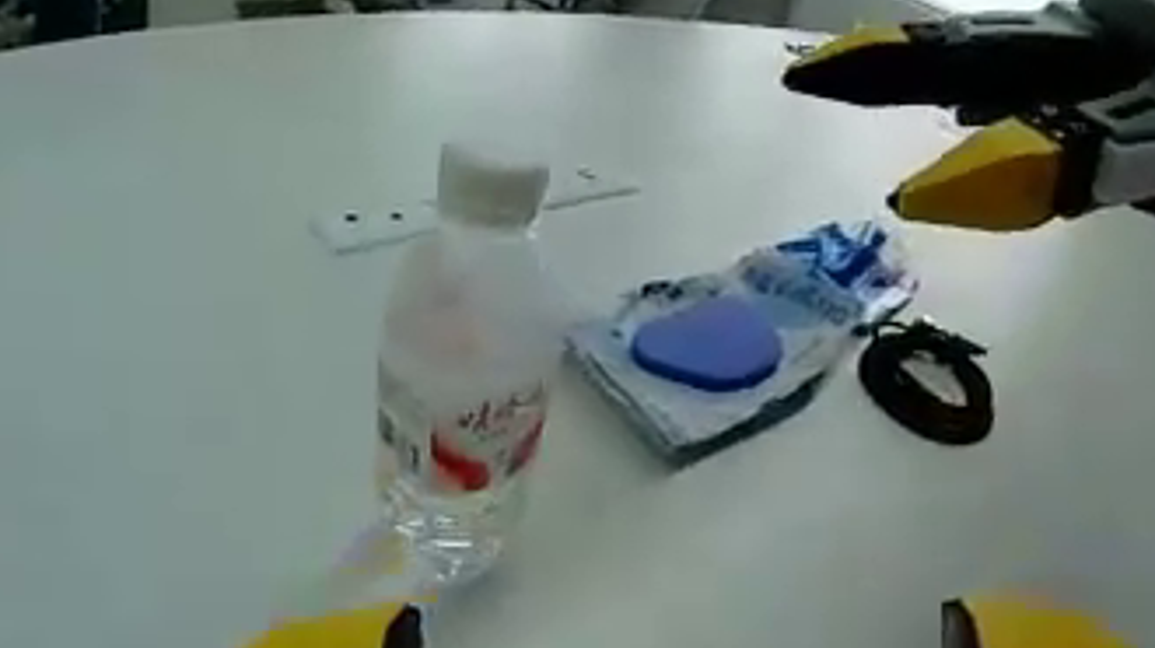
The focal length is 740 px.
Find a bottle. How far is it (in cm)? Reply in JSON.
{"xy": [470, 327], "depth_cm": 21.0}
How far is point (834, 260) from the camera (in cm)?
57.2
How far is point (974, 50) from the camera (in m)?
0.241
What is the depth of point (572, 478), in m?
0.342
